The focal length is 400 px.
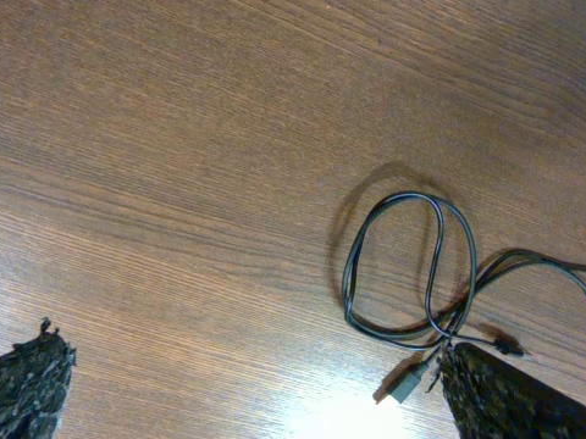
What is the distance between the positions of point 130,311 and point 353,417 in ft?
0.622

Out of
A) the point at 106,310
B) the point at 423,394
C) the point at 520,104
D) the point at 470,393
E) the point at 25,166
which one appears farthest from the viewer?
the point at 423,394

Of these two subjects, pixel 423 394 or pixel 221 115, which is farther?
pixel 423 394

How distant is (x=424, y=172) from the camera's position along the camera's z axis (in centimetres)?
29.2

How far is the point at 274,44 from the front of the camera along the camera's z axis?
26.0 cm

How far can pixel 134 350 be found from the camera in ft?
0.897

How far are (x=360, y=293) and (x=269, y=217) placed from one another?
89 mm

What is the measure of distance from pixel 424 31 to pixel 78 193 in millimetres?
257

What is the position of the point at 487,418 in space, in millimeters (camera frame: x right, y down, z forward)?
(40, 42, 85)

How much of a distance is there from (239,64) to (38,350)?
0.222m

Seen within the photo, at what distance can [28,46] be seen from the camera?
0.233 m

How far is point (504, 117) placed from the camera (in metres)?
0.296

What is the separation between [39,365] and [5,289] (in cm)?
22.5

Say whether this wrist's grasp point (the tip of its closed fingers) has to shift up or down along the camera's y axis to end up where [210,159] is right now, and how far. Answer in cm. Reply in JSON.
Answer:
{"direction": "up", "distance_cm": 7.4}

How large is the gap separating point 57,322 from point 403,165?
265 millimetres

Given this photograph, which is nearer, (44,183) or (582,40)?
(44,183)

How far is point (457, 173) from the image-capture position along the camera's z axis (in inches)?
11.67

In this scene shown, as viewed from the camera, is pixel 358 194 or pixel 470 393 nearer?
pixel 470 393

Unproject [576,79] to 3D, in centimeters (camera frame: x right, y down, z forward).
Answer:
(20.6, -10.2, 30.2)

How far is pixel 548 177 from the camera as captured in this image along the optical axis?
1.017 ft

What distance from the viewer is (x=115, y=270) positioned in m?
0.263

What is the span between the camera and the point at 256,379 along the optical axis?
0.962 ft

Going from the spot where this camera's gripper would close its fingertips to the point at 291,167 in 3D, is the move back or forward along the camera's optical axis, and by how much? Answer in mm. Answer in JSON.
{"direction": "forward", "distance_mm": 179}

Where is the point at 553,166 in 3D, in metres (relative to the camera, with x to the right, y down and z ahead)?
(0.195, -0.040, 0.309)

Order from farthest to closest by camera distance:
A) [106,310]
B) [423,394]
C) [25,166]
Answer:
1. [423,394]
2. [106,310]
3. [25,166]

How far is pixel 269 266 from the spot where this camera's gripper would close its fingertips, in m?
0.187

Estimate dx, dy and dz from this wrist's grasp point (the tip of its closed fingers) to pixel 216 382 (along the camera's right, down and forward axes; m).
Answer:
(-0.049, 0.086, 0.193)
